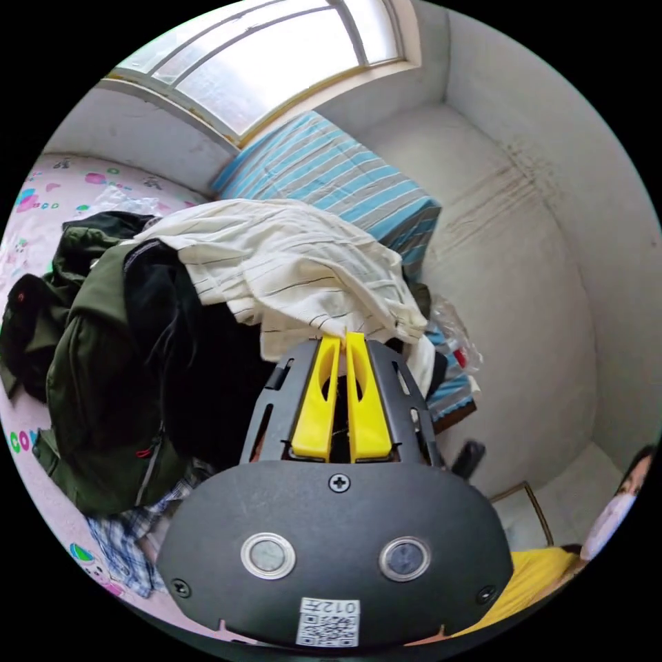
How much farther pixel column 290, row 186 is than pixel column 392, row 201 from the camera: 12.6 cm.
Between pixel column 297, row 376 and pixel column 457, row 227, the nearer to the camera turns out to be pixel column 297, row 376.
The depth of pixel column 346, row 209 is 70.2 cm.
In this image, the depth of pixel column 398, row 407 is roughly 7.4 cm.
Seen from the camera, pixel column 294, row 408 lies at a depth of 7.3 cm.
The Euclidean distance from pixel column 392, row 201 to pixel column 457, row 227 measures 69.1 cm.
